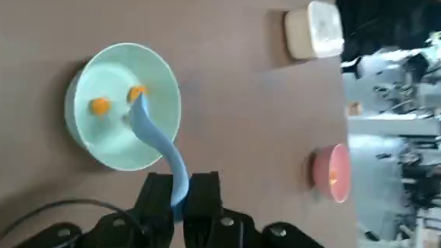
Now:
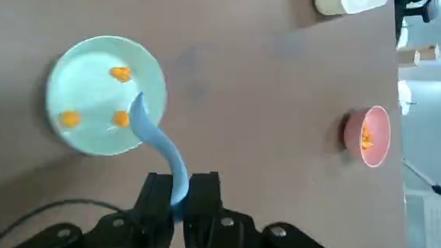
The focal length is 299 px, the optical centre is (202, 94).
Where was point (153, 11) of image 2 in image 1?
[162, 32]
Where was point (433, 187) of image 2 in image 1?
[367, 233]
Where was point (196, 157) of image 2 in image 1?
hidden
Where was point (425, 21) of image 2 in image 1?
[356, 78]
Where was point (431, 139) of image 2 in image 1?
[358, 188]
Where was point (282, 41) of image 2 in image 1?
[264, 78]
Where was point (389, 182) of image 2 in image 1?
[347, 222]
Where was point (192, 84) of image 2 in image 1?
[192, 109]
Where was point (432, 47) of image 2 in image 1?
[356, 104]
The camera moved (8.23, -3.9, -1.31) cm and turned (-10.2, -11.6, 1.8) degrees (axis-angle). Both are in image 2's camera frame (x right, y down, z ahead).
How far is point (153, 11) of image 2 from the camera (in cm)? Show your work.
Same point in image 1: (162, 32)
Lens distortion: small
Without the rotation = (162, 32) rotated by (10.2, 11.6, -1.8) degrees = (220, -25)
Disparity in x = 220 - 153 = 67 px
Pixels from centre = 220 - 202 = 18 px
Depth = (focal length * move right - pixels from centre * move ahead) / disparity = (299 * 8.23 - 18 * (-1.31)) / 67 = (2460.77 - (-23.58)) / 67 = 2484.35 / 67 = 37.1 cm
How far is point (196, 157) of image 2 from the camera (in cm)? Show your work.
Same point in image 1: hidden, so can't triangulate
Estimated depth ≈ 42.1 cm
